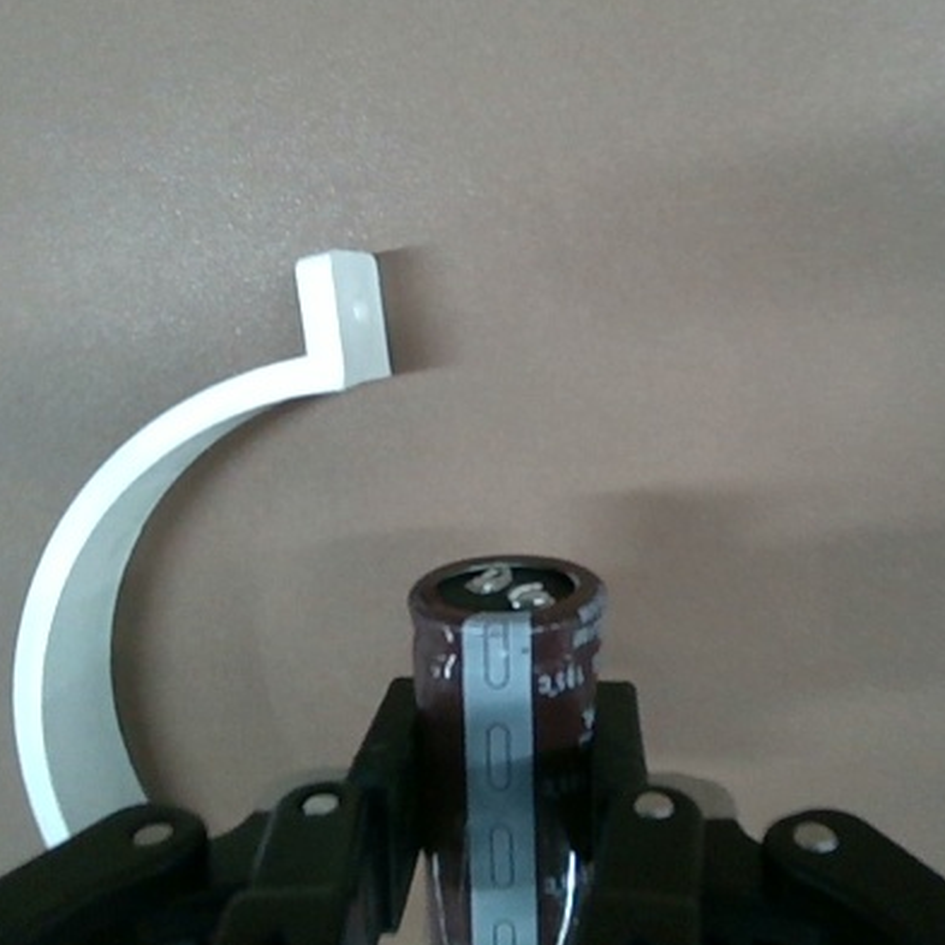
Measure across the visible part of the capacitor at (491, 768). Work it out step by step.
Physical span ≈ 2.4 cm
Endpoints: (424, 768), (585, 768)
Apparent span = 585 - 424 = 161 px
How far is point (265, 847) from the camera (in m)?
0.108
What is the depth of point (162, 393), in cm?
20.0
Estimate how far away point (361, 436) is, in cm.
19.8
